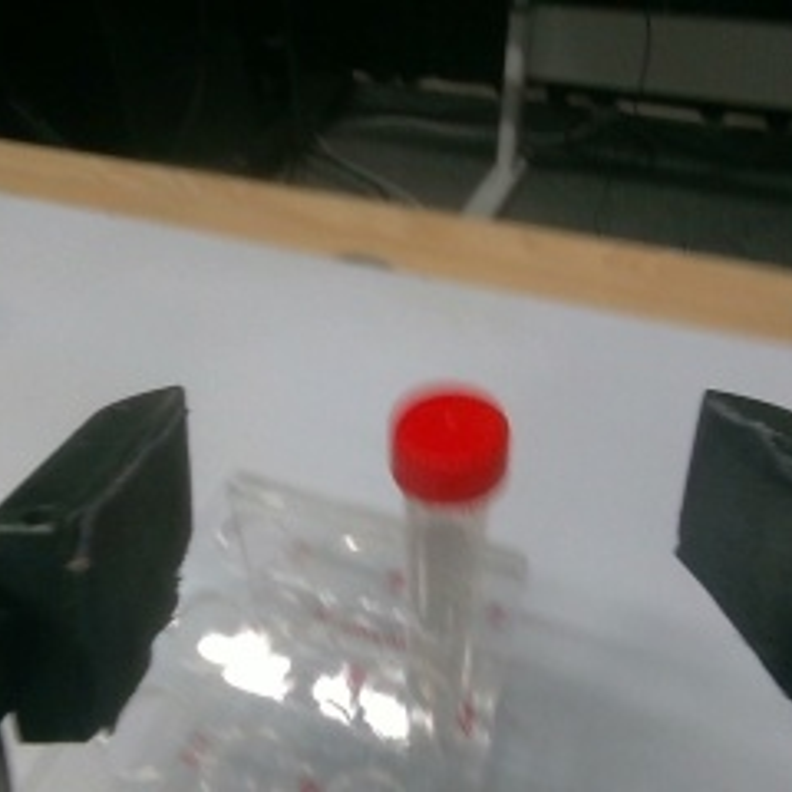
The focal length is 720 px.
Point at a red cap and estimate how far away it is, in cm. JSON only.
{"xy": [450, 420], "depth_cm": 12.3}
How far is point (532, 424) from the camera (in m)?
0.297
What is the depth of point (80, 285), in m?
0.383
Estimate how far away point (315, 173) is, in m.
1.809
